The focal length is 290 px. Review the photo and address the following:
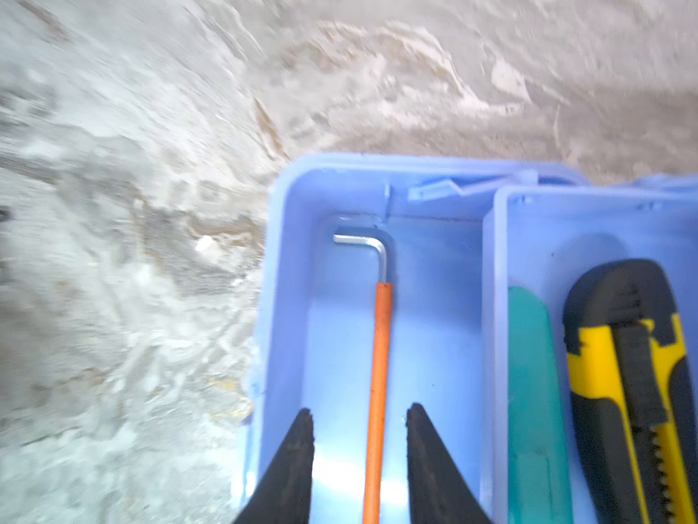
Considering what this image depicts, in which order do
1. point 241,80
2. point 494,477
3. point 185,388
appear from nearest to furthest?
point 494,477 → point 185,388 → point 241,80

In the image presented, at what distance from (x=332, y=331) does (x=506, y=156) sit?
0.171 m

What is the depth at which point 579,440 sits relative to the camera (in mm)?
111

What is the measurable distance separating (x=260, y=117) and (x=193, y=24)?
0.330 feet

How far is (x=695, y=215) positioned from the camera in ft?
0.355

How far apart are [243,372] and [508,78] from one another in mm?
278

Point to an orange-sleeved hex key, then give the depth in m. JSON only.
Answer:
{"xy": [379, 363], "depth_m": 0.191}

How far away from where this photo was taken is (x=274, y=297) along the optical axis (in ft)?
0.447

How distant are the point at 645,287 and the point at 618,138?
0.517ft

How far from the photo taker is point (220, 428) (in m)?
0.204

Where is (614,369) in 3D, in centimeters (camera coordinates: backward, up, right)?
(-10.3, -3.6, 9.5)

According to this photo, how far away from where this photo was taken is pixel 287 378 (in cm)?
16.3

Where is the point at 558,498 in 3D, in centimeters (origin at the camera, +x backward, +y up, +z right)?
(-10.3, -7.9, 7.4)

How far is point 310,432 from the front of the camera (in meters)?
0.082

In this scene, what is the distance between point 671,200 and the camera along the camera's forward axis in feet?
0.335

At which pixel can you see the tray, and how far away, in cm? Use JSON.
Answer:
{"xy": [497, 272], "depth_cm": 10.3}

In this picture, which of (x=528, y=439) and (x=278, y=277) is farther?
(x=278, y=277)

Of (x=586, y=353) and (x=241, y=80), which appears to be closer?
(x=586, y=353)

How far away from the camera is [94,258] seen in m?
0.227
